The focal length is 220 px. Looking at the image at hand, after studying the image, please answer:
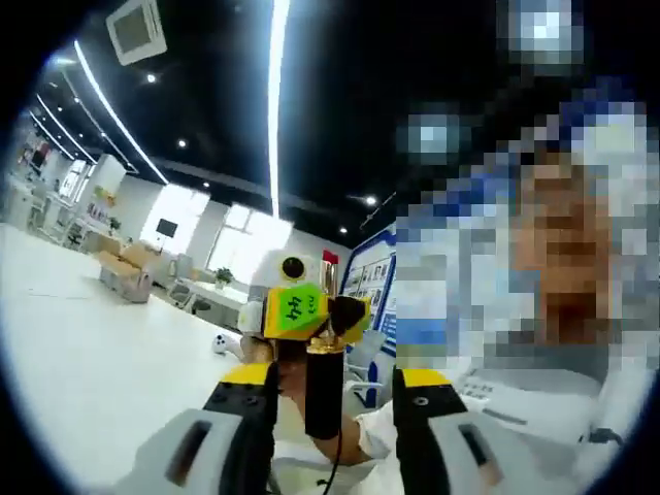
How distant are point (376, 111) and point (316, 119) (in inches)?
32.14

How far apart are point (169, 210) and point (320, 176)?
4609mm

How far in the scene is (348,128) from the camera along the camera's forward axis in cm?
245.9

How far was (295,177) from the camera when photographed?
3.815m

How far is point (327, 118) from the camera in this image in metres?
2.354

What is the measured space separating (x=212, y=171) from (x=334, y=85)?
3.758 m

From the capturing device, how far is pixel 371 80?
1.689 metres

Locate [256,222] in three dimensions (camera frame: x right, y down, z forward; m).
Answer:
(-2.086, -1.004, 5.439)

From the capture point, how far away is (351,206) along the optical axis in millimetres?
4258

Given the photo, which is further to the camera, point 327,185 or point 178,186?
point 178,186

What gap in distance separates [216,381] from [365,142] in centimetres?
298.5

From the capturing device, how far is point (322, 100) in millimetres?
2095

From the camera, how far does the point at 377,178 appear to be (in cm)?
323.5

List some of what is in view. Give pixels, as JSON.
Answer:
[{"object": "black tube", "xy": [322, 397]}, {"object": "white table", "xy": [93, 352]}, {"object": "gold band", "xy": [326, 345]}]

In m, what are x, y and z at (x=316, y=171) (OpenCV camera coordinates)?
(-0.326, -1.516, 3.508)

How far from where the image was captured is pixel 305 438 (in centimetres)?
29.8

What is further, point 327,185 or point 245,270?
point 245,270
